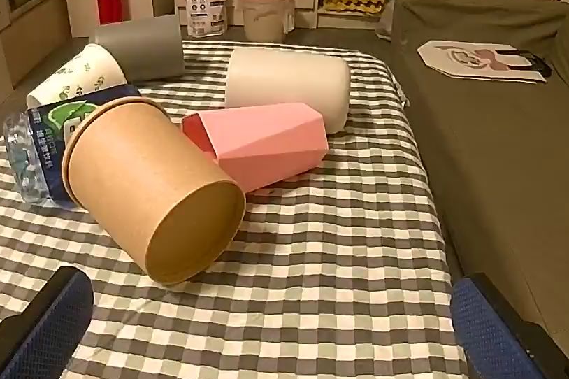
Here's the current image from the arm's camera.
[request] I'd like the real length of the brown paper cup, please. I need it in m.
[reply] 0.116
